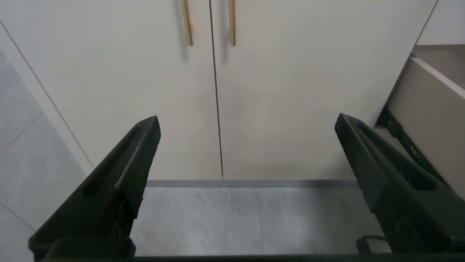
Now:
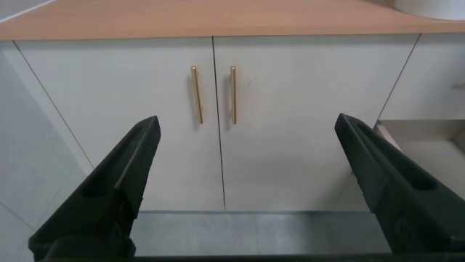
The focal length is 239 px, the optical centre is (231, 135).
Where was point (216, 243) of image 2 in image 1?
[213, 219]
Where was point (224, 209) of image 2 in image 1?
[222, 178]
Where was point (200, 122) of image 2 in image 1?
[190, 44]
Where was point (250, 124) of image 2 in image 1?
[253, 51]
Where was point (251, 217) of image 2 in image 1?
[253, 192]
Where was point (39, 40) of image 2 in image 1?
out of view
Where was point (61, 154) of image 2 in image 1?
[20, 97]
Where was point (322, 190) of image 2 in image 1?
[337, 151]
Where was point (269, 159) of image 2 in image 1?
[276, 106]
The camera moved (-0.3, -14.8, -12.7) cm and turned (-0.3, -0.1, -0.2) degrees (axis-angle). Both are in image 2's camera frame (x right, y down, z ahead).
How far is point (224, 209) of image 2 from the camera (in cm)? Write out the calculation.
Same point in image 1: (222, 178)
Lens distortion: small
Without the rotation = (222, 178) rotated by (0.3, 0.1, 0.2) degrees = (222, 177)
Parallax in y = 177 - 209 = -32 px
Pixels from centre = 177 - 135 = 42 px
Depth = (focal length * move down - pixels from centre * move ahead) / parallax = (239 * (-14.8) - 42 * (-12.7)) / (-32) = (-3537.2 - (-533.4)) / (-32) = -3003.8 / (-32) = 93.9 cm
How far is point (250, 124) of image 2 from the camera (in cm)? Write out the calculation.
Same point in image 1: (253, 51)
Lens distortion: small
Without the rotation = (253, 51) rotated by (0.3, 0.1, 0.2) degrees = (254, 50)
Parallax in y = 50 - 124 = -74 px
Pixels from centre = 50 - 135 = -85 px
Depth = (focal length * move down - pixels from centre * move ahead) / parallax = (239 * (-14.8) - (-85) * (-12.7)) / (-74) = (-3537.2 - 1079.5) / (-74) = -4616.7 / (-74) = 62.4 cm
